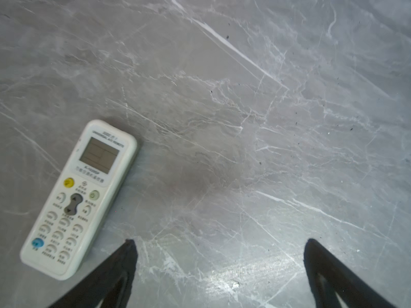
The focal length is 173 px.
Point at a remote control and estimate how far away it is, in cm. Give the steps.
Position in the image: (78, 199)
Endpoints: (53, 187), (106, 213)
Size in the image = √((106 − 53)² + (213 − 187)²) = 59 px
True size ≈ 5.1 cm
Distance = focal length × true size / size in the image = 173 × 5.1 / 59 = 15.0 cm
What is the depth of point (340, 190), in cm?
19.1
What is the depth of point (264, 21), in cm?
20.5
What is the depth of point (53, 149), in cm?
18.0
